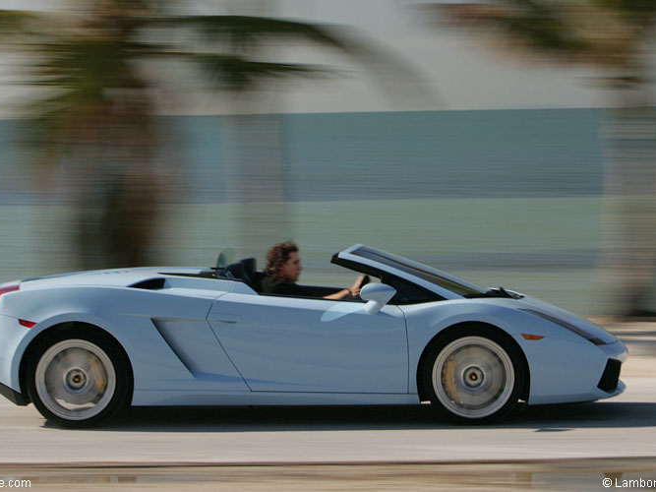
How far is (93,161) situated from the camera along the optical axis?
18.2 metres

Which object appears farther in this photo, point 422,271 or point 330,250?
point 330,250

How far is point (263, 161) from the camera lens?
777 inches

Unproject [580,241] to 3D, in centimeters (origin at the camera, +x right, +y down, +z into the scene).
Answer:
(563, -10, 4287)

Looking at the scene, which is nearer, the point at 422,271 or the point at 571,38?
the point at 422,271

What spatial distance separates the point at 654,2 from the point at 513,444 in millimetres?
10564

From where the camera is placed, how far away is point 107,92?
1758cm

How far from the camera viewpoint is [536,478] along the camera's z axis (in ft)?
26.6

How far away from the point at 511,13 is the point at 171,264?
13.9 ft

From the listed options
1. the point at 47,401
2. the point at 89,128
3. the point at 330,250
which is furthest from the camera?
the point at 330,250

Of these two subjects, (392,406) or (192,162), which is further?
(192,162)

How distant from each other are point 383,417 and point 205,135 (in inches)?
299

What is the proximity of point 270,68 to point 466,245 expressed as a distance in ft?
84.2

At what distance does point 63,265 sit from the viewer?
19.1 meters

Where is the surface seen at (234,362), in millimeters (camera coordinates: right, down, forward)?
(-502, 626, 10318)

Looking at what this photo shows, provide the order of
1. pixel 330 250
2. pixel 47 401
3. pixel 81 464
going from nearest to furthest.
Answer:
pixel 81 464 → pixel 47 401 → pixel 330 250

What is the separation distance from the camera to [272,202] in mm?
19919

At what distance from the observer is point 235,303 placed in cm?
1043

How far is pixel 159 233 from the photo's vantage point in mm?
19070

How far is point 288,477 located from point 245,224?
11356mm

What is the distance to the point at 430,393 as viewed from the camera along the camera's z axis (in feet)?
33.9

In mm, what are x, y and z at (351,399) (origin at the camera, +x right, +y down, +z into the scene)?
(127, 820, 10305)

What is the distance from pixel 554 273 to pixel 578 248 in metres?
7.27
